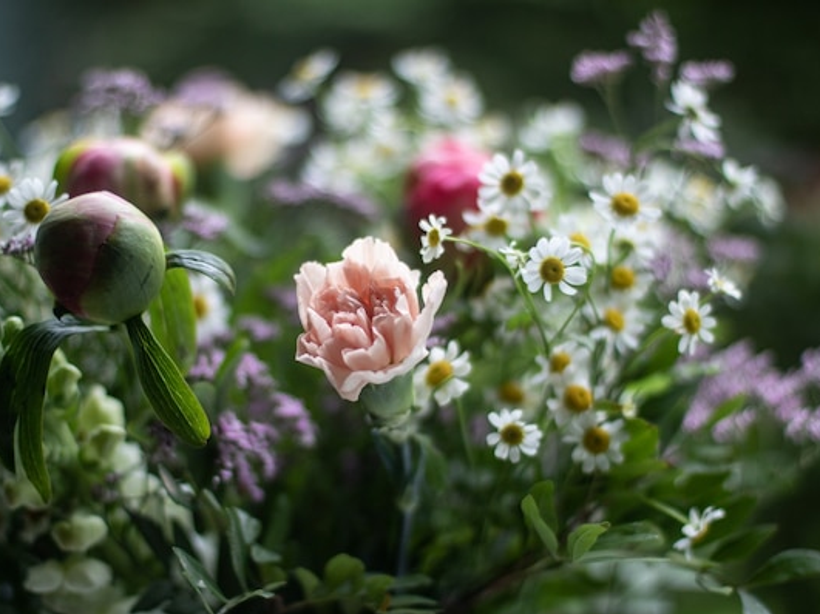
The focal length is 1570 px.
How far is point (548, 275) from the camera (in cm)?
51.9
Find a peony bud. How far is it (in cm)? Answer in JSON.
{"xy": [127, 173], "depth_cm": 57.8}
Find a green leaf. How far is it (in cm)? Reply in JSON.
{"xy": [27, 397], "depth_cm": 50.3}
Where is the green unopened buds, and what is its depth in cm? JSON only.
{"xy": [101, 258], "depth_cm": 48.4}
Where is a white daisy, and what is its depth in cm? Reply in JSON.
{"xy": [624, 201], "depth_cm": 55.5}
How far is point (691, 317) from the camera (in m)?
0.54
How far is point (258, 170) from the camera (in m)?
0.78
